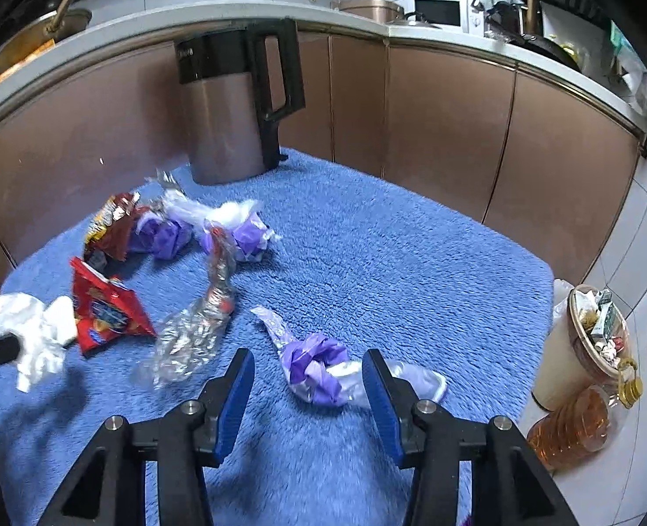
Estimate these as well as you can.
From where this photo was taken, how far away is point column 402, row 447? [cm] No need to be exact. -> Roughly 6 centimetres.
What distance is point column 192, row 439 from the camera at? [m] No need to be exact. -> Roughly 0.06 metres.
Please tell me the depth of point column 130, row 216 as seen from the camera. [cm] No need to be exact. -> Roughly 21 centimetres.
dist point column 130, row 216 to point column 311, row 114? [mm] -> Roughly 598 millimetres.
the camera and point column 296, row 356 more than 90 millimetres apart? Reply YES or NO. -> YES.
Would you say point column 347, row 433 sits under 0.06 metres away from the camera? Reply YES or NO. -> NO.
